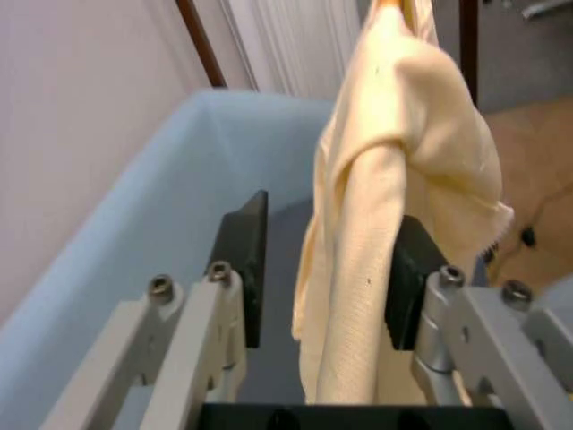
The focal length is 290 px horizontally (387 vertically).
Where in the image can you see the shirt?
(376, 187)

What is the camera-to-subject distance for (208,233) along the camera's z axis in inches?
31.93
